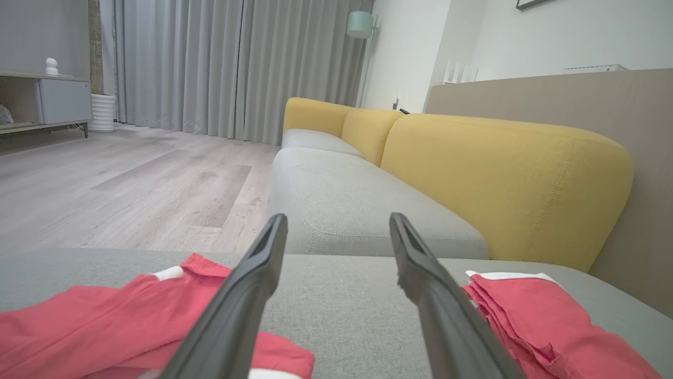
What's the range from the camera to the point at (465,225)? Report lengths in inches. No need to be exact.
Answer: approx. 30 inches
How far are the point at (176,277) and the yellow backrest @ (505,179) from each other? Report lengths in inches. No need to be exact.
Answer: approx. 33 inches
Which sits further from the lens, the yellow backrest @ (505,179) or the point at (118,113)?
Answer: the point at (118,113)
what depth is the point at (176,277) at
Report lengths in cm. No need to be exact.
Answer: approx. 20 centimetres
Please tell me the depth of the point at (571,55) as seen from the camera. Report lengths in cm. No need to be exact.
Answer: approx. 113 centimetres
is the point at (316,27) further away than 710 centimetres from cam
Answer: no
